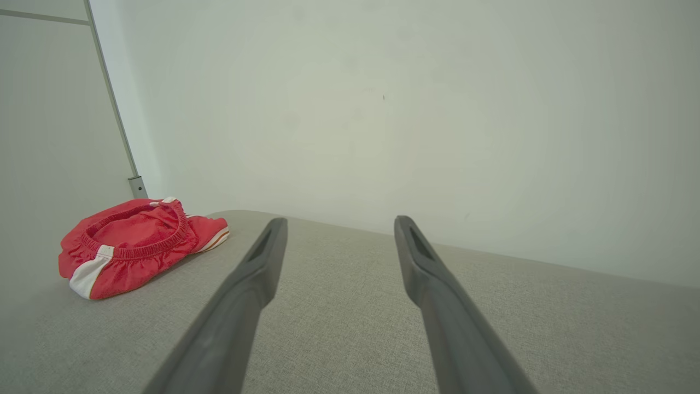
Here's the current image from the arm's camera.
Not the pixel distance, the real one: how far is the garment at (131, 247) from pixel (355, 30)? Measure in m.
approximately 0.584 m
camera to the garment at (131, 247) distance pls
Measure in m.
approximately 0.392 m
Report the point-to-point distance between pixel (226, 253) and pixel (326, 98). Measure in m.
approximately 0.426 m
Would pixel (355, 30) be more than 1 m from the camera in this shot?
nope
